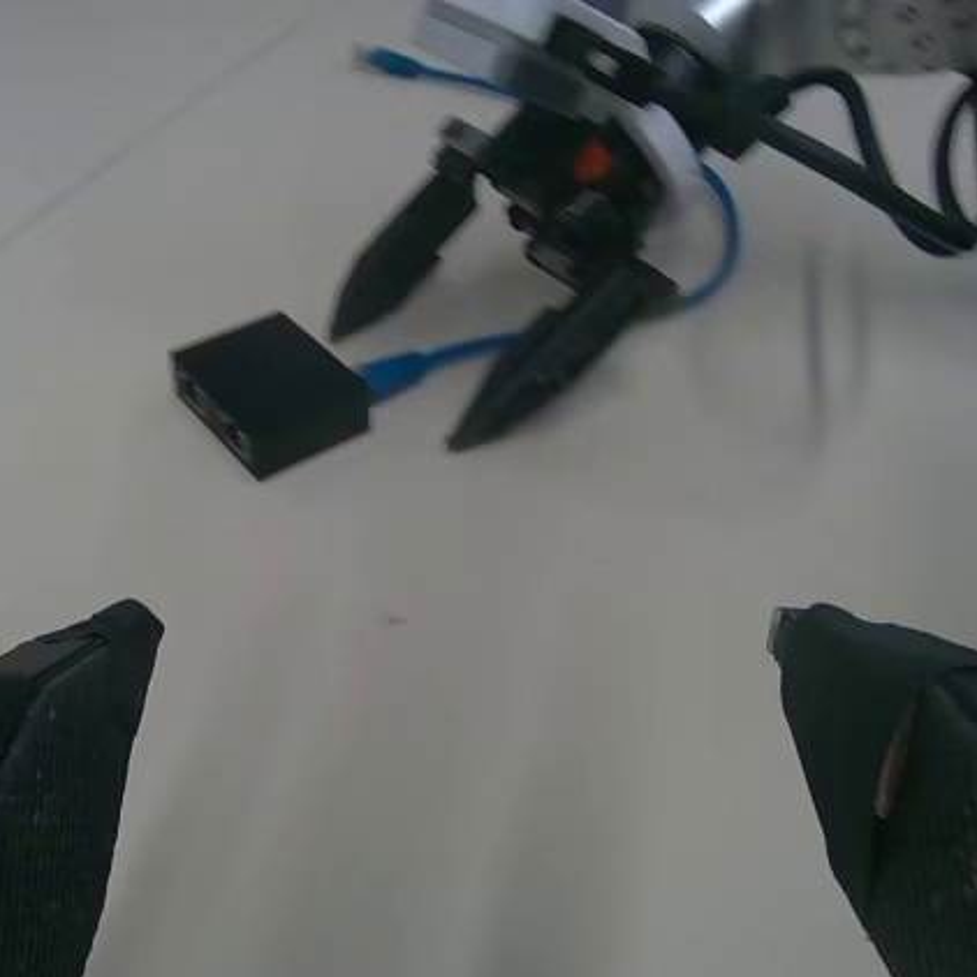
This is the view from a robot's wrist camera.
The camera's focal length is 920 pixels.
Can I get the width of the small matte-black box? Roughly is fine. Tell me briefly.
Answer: roughly 0.05 meters
